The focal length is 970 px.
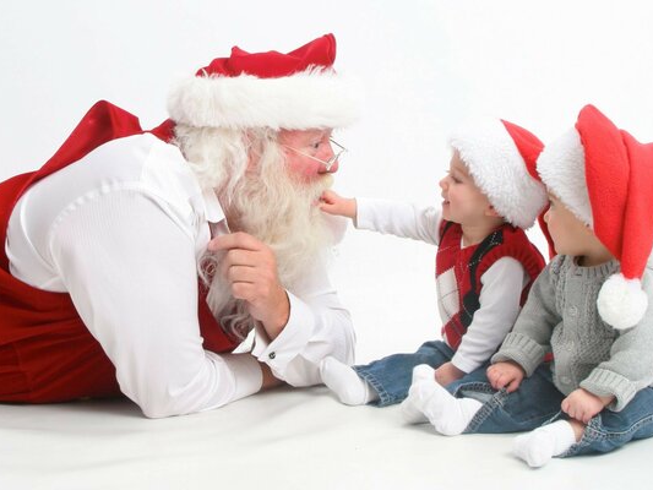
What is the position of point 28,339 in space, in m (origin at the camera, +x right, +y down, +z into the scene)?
(-0.84, 0.27, 2.74)

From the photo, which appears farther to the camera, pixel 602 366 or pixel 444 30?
pixel 444 30

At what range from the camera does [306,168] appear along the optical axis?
115 inches

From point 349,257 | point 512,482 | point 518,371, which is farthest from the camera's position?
point 349,257

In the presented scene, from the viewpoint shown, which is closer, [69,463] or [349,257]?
[69,463]

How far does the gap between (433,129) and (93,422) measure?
114 inches

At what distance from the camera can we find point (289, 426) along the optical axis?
259cm

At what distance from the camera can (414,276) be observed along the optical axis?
486 centimetres

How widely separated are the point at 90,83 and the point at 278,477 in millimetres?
3304

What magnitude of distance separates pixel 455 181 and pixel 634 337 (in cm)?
73

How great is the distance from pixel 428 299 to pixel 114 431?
221 centimetres

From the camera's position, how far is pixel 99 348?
9.15 ft

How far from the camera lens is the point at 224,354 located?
116 inches

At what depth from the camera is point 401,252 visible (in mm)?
4991

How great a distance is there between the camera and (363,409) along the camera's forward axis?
9.05 ft

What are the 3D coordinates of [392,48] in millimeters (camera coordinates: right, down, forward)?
(348, -1035, 5101)

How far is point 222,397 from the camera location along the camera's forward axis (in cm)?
279

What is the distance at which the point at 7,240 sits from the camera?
8.91 feet

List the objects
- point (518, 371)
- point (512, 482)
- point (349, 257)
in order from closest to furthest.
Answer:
point (512, 482) → point (518, 371) → point (349, 257)

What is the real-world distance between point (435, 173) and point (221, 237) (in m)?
2.47

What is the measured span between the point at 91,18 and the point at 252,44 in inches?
32.9

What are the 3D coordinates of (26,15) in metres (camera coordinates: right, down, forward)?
(-1.53, -1.17, 4.97)

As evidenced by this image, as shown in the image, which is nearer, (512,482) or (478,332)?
(512,482)
